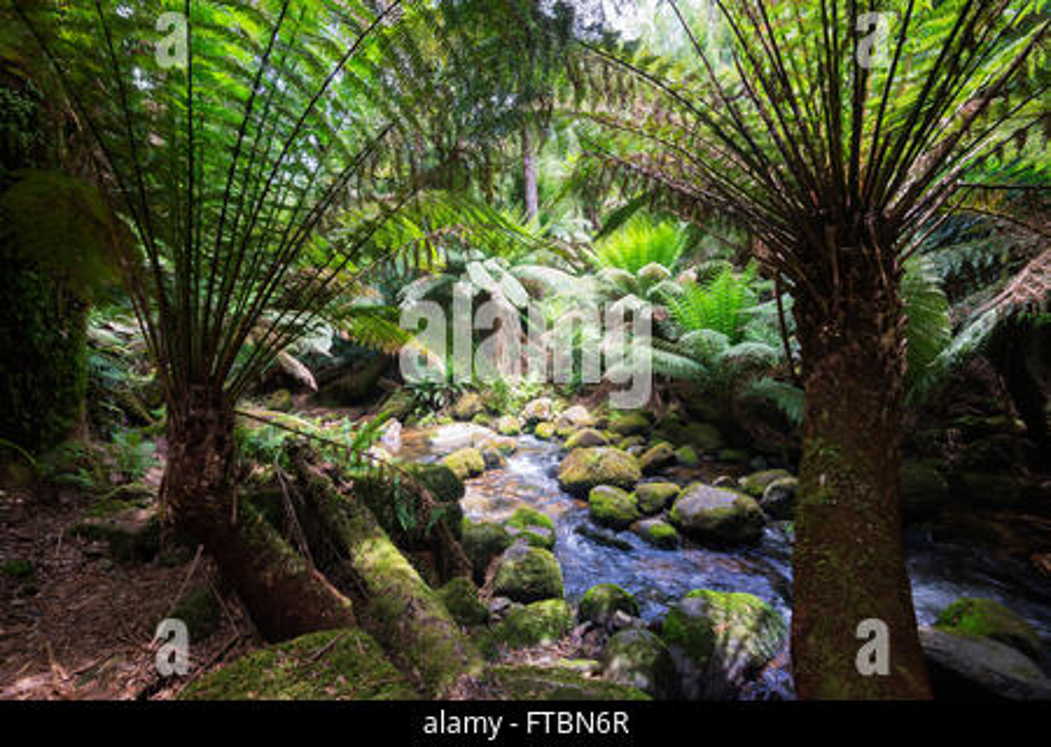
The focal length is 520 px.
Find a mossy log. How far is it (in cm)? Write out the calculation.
Position in the image: (391, 589)
Edges: (297, 451), (454, 680)
Span in pixels = √((454 − 297)² + (680 − 451)²) = 278 px
True span ≈ 96.4 cm
Depth = focal length × true span ÷ span in pixels = 520 × 96.4 ÷ 278 = 180.3 cm
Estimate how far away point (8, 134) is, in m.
2.117
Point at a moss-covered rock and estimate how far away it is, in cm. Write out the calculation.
Position in the image: (309, 673)
Edges: (183, 692), (395, 668)
Span in pixels = √((395 − 183)² + (692 − 668)²) = 213 px
True span ≈ 58.6 cm
Depth = focal length × true span ÷ span in pixels = 520 × 58.6 ÷ 213 = 143.1 cm
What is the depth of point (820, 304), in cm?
170.4
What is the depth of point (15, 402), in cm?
214.7
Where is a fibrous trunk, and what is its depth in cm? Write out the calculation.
Position in the image: (853, 496)
Edges: (853, 696), (858, 253)
Span in pixels = √((858 − 853)² + (696 − 253)²) = 443 px
True span ≈ 135.8 cm
Depth = focal length × true span ÷ span in pixels = 520 × 135.8 ÷ 443 = 159.4 cm
